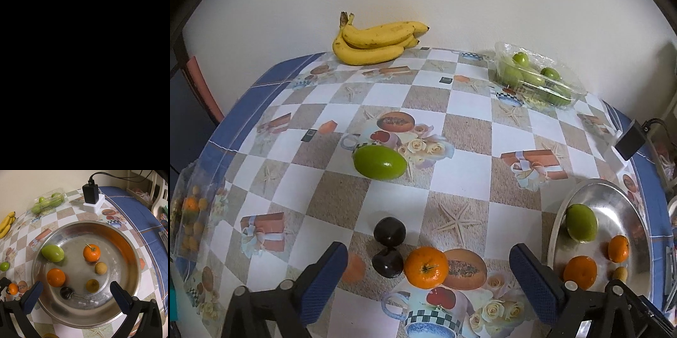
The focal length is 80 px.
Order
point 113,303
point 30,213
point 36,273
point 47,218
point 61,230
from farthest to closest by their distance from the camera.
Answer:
point 30,213, point 47,218, point 61,230, point 36,273, point 113,303

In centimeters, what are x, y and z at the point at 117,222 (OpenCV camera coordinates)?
(10.6, -9.7, 21.9)

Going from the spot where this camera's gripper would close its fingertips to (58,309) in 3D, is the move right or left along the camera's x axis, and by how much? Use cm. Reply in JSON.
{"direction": "left", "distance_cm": 3.7}

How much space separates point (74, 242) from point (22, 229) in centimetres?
27.3

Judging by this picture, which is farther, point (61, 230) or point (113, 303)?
point (61, 230)

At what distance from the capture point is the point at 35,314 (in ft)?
0.435

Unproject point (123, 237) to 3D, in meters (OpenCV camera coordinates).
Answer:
(0.089, -0.037, 0.159)

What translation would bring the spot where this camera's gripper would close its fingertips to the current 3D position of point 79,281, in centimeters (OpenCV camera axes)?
(0.3, 1.4, 3.7)

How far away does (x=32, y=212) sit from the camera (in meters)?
0.276

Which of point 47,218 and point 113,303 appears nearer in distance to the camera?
point 113,303

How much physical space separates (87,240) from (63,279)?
0.369 ft

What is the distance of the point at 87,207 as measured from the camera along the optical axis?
234mm

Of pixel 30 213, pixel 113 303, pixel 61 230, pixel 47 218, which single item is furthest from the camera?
pixel 30 213

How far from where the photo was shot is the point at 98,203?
9.04 inches

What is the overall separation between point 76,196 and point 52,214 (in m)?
0.165

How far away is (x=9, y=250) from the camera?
239 mm

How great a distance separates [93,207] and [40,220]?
21.3 cm

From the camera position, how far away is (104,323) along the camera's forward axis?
94mm

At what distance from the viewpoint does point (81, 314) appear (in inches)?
5.02

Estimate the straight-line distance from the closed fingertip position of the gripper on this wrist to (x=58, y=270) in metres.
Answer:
0.047

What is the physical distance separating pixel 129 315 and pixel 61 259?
0.532 feet

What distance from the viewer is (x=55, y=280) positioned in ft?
0.456

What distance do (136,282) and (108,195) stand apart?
39.0 cm

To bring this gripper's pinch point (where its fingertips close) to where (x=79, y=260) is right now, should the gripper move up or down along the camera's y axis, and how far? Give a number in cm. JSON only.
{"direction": "up", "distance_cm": 3.0}

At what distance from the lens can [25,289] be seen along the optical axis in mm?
166

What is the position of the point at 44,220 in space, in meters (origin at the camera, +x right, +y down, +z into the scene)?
(-0.152, -0.138, 0.267)

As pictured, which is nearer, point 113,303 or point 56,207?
point 113,303
